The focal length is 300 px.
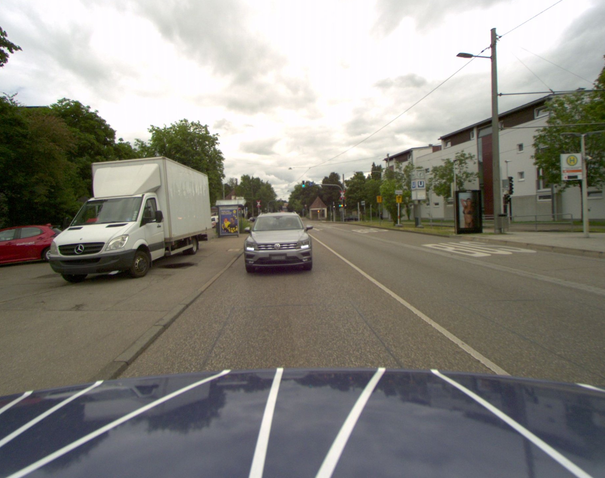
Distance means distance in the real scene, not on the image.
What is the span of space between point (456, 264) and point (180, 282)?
26.6 feet

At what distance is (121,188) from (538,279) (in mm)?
10918

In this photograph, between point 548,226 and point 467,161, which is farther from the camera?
point 467,161

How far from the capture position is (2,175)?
40.3ft

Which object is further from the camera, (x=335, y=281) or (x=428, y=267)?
(x=428, y=267)

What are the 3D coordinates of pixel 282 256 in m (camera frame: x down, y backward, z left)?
(0.44, -7.74, 0.55)

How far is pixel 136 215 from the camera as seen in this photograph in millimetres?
8734

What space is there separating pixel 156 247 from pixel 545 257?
12.0m

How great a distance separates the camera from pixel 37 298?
6255 millimetres

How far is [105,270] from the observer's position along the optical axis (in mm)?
6497

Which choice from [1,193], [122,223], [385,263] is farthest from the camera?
[1,193]

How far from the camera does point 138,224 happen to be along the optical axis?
7.49 meters

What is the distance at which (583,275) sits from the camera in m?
7.81

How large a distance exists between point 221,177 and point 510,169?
1589 inches

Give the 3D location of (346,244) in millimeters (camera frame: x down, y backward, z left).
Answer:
(251, -16392, -2234)

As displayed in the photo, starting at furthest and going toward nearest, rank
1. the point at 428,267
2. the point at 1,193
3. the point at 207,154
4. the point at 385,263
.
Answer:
1. the point at 207,154
2. the point at 1,193
3. the point at 385,263
4. the point at 428,267

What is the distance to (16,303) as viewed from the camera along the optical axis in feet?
19.5

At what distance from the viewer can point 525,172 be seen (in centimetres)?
3010

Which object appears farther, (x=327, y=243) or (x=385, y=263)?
(x=327, y=243)

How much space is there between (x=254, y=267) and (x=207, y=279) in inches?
57.8

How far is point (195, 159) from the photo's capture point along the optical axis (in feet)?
145

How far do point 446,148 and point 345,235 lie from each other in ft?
83.6

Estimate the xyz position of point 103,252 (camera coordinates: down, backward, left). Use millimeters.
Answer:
(300, -6512, 4532)
